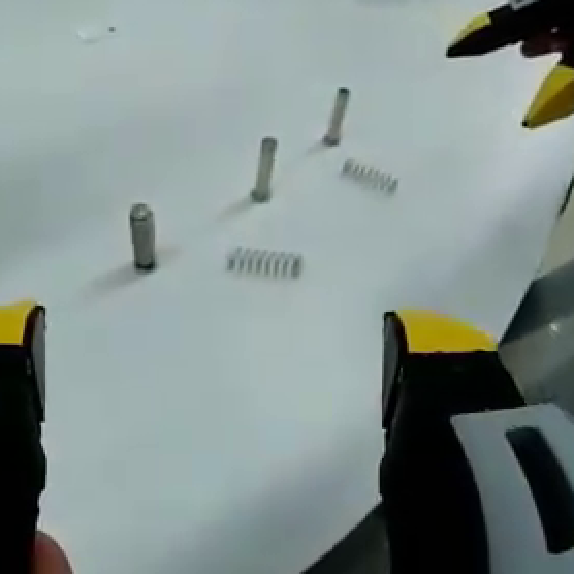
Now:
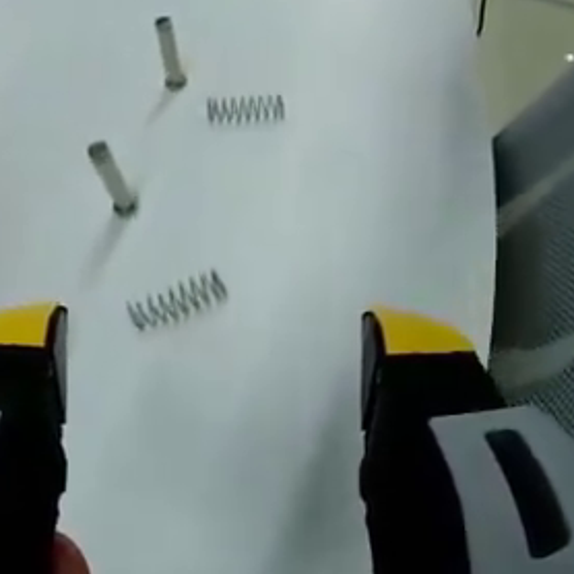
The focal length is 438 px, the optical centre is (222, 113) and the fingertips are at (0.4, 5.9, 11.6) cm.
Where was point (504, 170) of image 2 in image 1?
[530, 305]
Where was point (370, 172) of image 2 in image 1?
[434, 253]
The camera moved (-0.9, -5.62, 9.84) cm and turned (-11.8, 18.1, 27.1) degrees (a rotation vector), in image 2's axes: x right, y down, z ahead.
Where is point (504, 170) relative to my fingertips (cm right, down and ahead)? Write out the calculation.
Match in image 1: (530, 305)
Lens distortion: too large to triangulate
Estimated depth ≈ 25.2 cm
Right of the camera ≈ 19.2 cm
Down from the camera ≈ 3.8 cm
From the fingertips = (right, down, depth) - fingertips = (19.2, 3.8, 25.2) - (0.4, 5.9, 11.6) = (18.8, -2.1, 13.6) cm
If I closed now, would that point be between the fingertips? no
